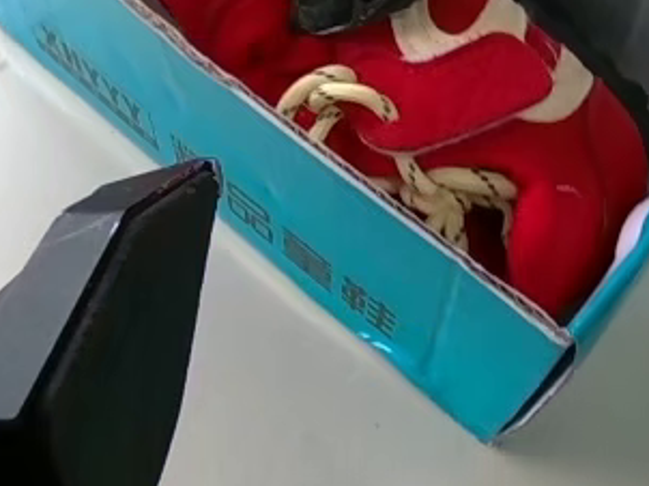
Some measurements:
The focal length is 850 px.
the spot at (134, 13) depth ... 6.5 inches
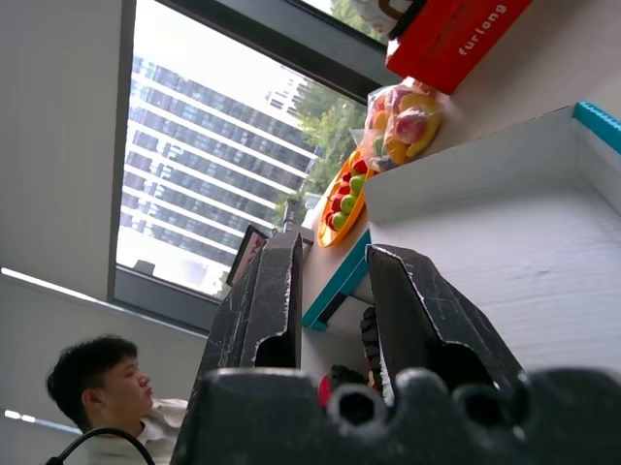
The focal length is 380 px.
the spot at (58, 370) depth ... 35.9 inches
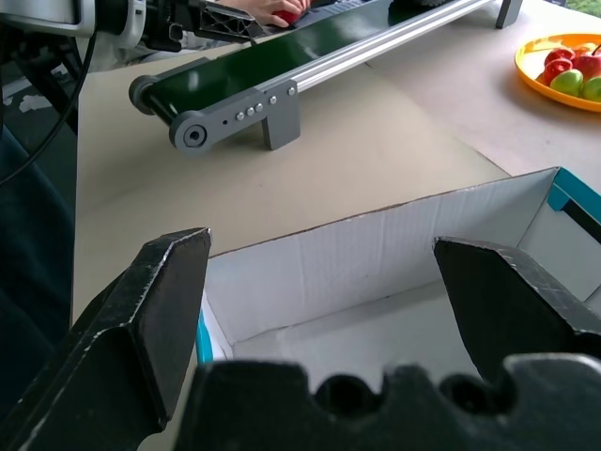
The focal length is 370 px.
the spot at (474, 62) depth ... 20.7 inches
